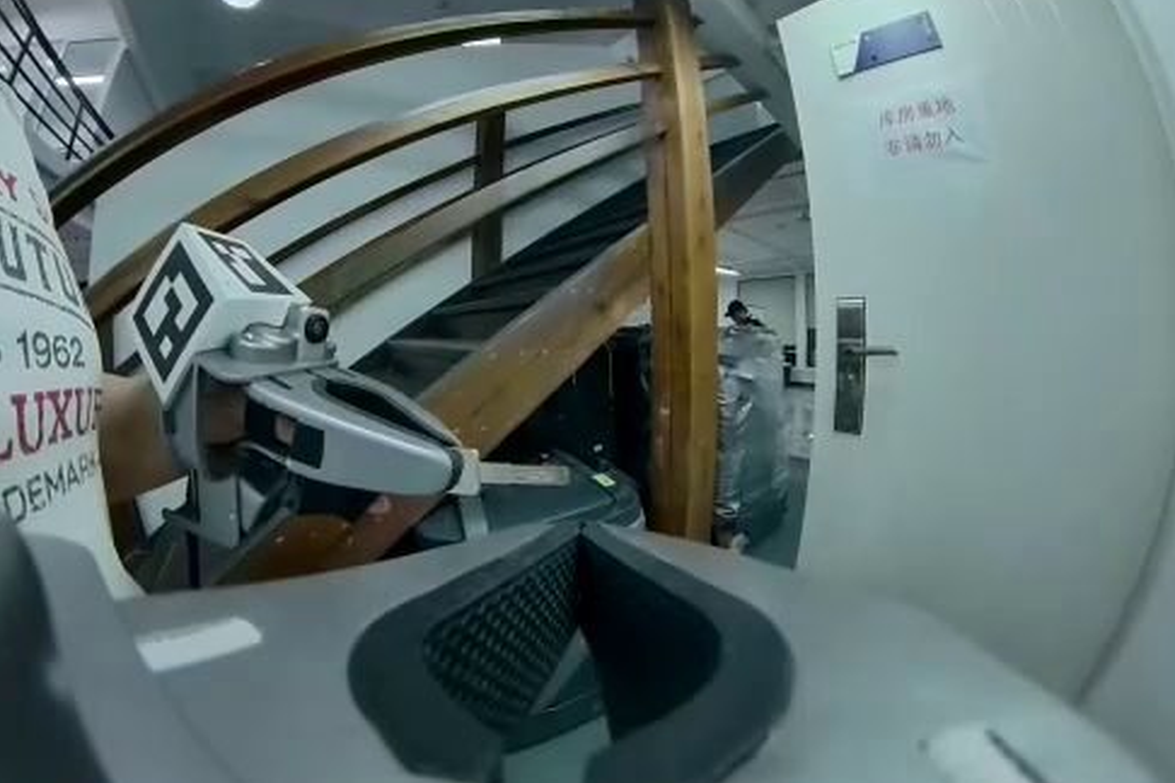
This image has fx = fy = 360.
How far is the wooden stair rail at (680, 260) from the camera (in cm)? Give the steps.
Actual size ~ 19.6 cm
Edges: (651, 261), (714, 260)
Size in the image = sqrt((714 - 651)**2 + (261 - 260)**2) = 63 px
Distance = focal length * actual size / size in the image = 360 * 19.6 / 63 = 112.0 cm
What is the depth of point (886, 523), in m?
0.732
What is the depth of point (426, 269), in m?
1.929
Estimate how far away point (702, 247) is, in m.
1.079
